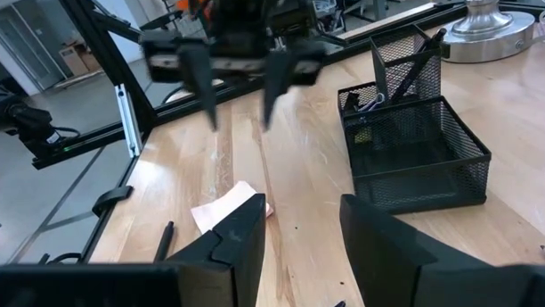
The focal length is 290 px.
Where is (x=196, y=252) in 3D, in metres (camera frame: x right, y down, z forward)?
(-0.016, 0.021, 0.062)

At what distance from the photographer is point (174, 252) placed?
1.003 ft

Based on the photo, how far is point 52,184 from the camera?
252.9cm

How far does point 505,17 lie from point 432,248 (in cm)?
52.5

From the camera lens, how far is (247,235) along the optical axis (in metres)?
0.071

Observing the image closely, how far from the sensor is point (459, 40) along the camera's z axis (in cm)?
43.3

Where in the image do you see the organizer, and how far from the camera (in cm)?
(411, 141), 32.2 cm

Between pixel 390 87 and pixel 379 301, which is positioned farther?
pixel 390 87

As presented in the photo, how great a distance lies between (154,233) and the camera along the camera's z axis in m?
0.341

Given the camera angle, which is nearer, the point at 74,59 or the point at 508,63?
the point at 508,63

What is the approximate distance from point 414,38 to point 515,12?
0.257m

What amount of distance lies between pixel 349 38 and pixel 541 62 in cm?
35.7

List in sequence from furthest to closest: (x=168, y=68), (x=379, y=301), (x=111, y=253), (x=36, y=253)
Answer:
(x=36, y=253)
(x=111, y=253)
(x=168, y=68)
(x=379, y=301)

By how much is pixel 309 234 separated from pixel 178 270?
0.812 ft

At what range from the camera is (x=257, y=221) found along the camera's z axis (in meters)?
0.082

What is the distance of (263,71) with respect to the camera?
0.306 metres

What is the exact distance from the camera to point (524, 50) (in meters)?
0.414

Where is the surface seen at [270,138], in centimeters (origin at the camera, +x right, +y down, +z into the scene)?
(-0.3, -2.2, 43.8)
